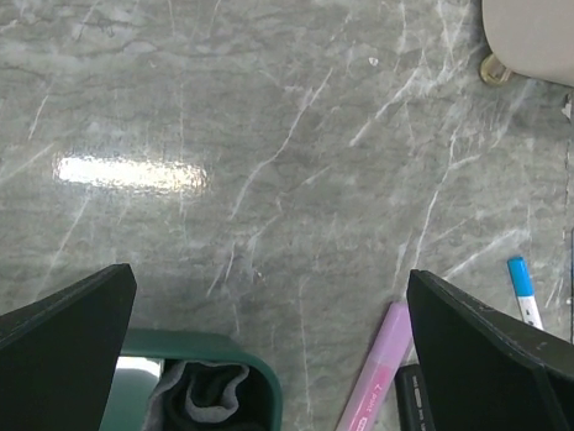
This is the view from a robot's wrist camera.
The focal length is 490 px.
How far forward until the jaws are level with the lilac highlighter? Use a full sentence.
Looking down the gripper's axis, the fingertips are behind the lilac highlighter by 50 mm.
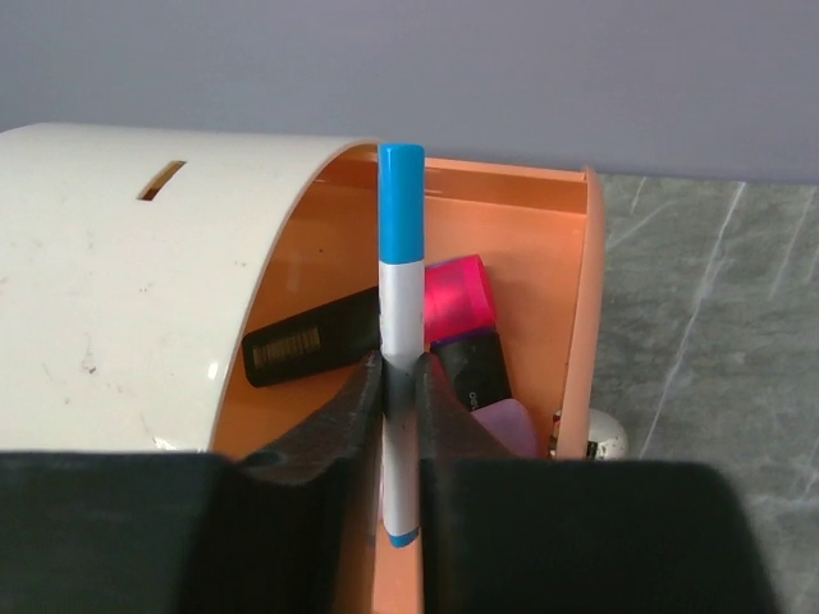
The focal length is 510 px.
How far forward until the jaws are level with the blue-capped pen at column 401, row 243? Use a full sentence.
Looking down the gripper's axis, the fingertips are behind the blue-capped pen by 10 mm.
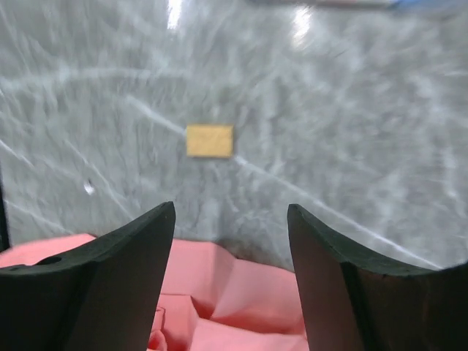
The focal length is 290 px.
How far forward until the jaws are level with the tan eraser at column 209, row 140? Use a full sentence.
Looking down the gripper's axis, the fingertips are behind the tan eraser at column 209, row 140 by 70 mm.
